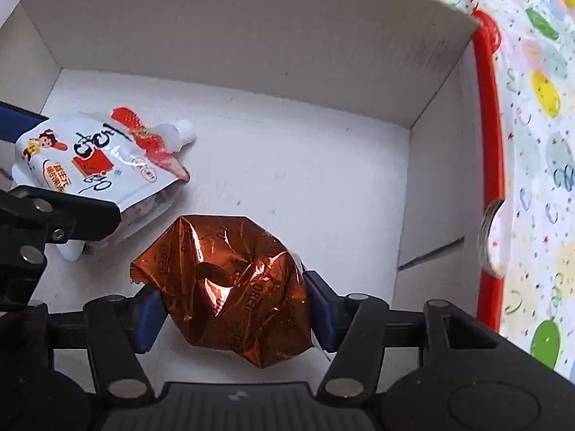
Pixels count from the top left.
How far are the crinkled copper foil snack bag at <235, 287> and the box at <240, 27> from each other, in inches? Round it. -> 6
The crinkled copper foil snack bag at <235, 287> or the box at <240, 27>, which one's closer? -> crinkled copper foil snack bag
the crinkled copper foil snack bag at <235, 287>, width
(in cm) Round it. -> 7
